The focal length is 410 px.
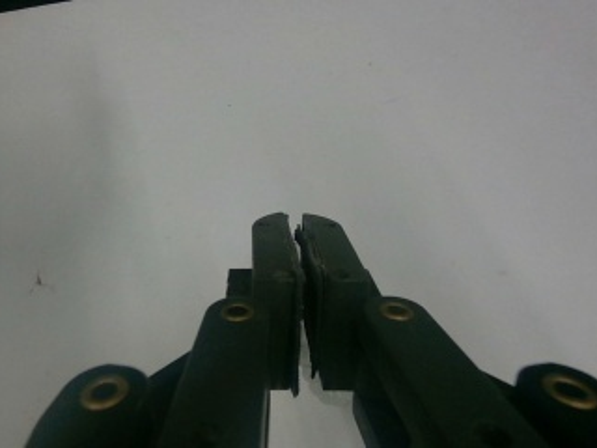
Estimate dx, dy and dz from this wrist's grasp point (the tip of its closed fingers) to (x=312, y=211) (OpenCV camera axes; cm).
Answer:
(0.8, -1.2, 6.7)

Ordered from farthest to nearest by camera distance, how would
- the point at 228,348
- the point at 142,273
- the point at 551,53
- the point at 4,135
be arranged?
1. the point at 551,53
2. the point at 4,135
3. the point at 142,273
4. the point at 228,348

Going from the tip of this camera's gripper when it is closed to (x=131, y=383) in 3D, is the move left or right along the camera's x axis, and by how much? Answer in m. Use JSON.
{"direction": "left", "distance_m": 0.022}

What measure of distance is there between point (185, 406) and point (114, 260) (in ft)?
0.42

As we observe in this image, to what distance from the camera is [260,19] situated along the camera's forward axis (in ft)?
0.81

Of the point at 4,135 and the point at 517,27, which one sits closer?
the point at 4,135

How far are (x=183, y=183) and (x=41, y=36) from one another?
14.9 centimetres

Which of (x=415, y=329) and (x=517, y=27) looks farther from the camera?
(x=517, y=27)

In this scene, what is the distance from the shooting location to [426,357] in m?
0.06

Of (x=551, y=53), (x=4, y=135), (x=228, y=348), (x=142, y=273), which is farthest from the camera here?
(x=551, y=53)

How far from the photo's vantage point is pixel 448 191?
18.8 cm

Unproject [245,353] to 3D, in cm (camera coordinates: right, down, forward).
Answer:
(-0.8, 2.0, 6.2)

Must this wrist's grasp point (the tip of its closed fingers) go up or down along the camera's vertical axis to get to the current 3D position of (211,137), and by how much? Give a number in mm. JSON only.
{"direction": "up", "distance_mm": 49}

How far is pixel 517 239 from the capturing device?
7.01 inches

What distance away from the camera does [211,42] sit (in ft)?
0.77

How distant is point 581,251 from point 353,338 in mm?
144

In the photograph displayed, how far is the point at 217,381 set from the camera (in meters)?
0.06

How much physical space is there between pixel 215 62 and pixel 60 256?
0.13m

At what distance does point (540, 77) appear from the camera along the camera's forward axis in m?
0.23

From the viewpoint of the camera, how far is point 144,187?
0.18 meters

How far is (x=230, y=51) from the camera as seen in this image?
0.23 meters

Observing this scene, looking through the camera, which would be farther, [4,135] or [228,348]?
[4,135]

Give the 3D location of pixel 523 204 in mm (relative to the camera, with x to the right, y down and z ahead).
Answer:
(97, -9, 187)

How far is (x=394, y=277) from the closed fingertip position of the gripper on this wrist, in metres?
0.07

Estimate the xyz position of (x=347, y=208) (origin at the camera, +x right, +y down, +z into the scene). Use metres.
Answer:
(0.021, -0.007, 0.181)

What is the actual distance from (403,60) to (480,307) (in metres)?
0.14

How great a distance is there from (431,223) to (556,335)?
0.197 ft
